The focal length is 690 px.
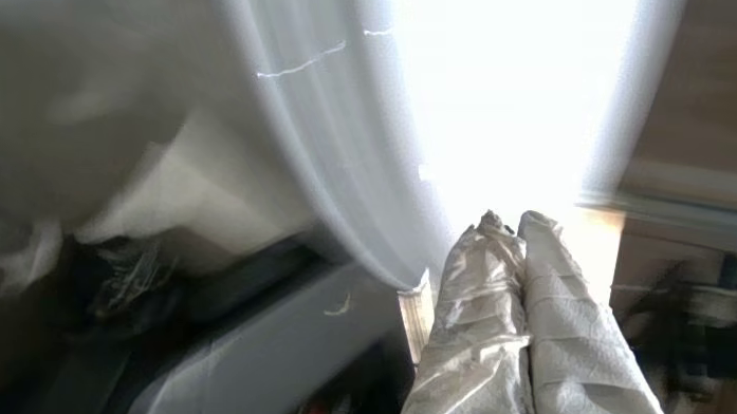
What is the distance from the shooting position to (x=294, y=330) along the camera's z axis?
0.539m

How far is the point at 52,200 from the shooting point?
630mm

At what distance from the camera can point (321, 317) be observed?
0.564 meters

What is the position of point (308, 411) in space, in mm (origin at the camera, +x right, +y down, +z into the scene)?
(-51, 174, 577)

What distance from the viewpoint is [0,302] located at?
25.30 inches

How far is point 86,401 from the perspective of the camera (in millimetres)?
464

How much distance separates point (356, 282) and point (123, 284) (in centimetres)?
18.2

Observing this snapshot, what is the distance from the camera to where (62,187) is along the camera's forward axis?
61.8 centimetres

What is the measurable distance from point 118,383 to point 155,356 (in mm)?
29

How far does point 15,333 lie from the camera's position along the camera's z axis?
2.158 feet

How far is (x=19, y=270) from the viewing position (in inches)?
25.66

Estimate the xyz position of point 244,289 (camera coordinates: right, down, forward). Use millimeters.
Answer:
(-90, 63, 520)

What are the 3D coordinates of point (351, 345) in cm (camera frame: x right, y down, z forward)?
(-1.4, 12.5, 61.1)

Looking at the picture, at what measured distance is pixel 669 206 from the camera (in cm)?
129.4
